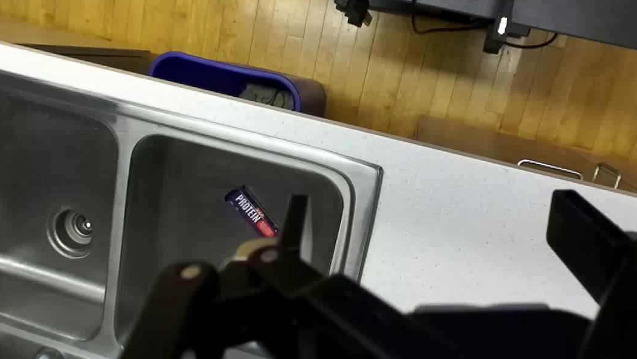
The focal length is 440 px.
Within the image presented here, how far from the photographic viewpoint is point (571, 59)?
1303mm

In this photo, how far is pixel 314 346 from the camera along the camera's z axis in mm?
96

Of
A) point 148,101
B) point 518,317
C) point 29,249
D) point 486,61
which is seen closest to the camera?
point 518,317

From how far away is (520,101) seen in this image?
136.9cm

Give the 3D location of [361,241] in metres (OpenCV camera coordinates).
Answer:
(0.065, 0.094, 0.677)

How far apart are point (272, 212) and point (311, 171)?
0.660 ft

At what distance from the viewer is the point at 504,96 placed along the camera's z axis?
1.38 m

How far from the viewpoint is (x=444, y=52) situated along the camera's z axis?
4.545 ft

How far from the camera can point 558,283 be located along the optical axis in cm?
62.7

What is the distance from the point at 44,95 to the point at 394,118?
39.88 inches

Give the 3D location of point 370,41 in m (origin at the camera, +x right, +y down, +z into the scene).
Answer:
(0.170, -0.456, 1.434)

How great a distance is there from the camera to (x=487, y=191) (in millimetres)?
616

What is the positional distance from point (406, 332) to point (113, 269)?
0.82 metres

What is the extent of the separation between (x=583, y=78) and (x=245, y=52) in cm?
111.0

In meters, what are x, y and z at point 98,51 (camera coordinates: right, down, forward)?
(-0.624, -0.365, 1.289)

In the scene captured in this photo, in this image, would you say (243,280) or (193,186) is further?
(193,186)

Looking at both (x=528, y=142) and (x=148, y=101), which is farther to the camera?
(x=528, y=142)

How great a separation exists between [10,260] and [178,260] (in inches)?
15.38

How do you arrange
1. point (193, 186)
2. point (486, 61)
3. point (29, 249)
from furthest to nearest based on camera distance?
point (486, 61) > point (29, 249) > point (193, 186)

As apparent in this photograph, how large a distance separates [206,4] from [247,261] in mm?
1597

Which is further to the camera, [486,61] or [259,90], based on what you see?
[486,61]

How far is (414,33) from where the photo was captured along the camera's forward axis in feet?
4.57

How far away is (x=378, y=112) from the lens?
1.48 m
